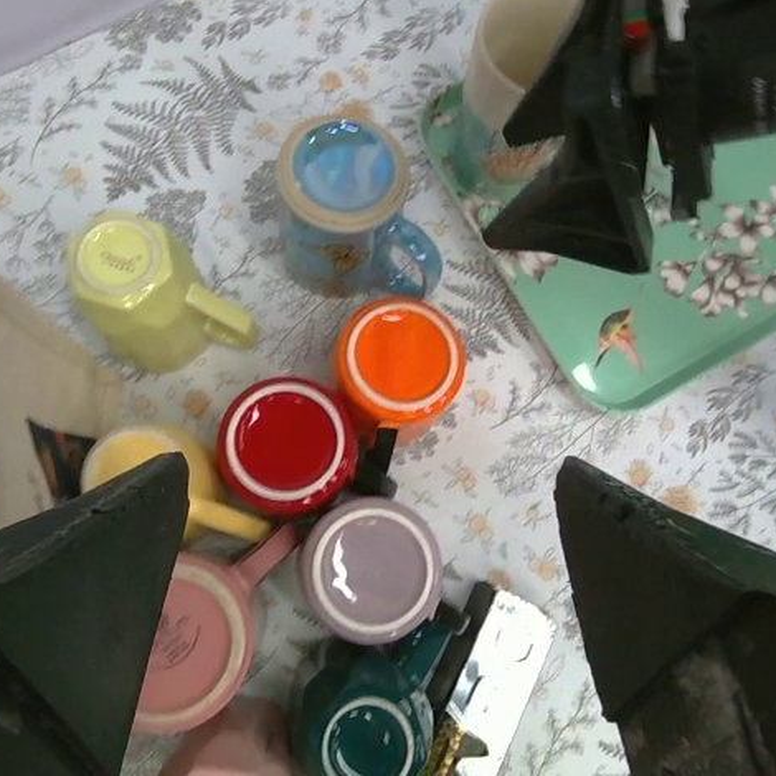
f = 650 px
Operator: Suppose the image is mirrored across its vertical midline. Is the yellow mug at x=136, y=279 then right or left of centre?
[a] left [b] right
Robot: [b] right
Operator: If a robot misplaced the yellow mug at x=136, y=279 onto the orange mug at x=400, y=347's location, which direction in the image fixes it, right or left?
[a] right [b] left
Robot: [b] left
